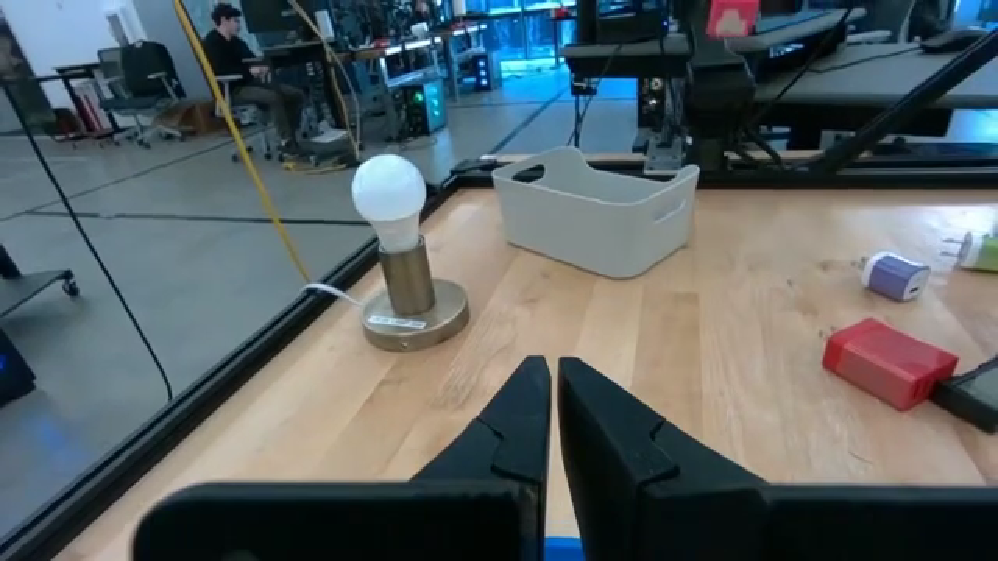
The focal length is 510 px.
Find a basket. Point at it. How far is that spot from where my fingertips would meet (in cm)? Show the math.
Where the fingertips would meet: at (550, 373), depth ≈ 11.0 cm
Basket: at (598, 218), depth ≈ 48.2 cm
Ahead = object depth − fingertip depth = 48.2 − 11.0 = 37.2 cm
Right of the fingertips ≈ 8.0 cm
Down from the fingertips ≈ -8.3 cm
Straight-line distance = √(ahead² + right² + down²) = √(37.2² + 8.0² + (-8.3)²) = 38.9 cm
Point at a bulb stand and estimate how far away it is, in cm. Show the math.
Position in the image: (417, 314)
Edges: (397, 253), (425, 348)
Apparent size = √((425 − 397)² + (348 − 253)²) = 99 px
Actual size ≈ 8.5 cm
Depth = focal length × actual size / apparent size = 510 × 8.5 / 99 = 43.8 cm
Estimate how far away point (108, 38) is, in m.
4.70
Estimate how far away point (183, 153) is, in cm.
512.6
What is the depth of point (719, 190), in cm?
68.8
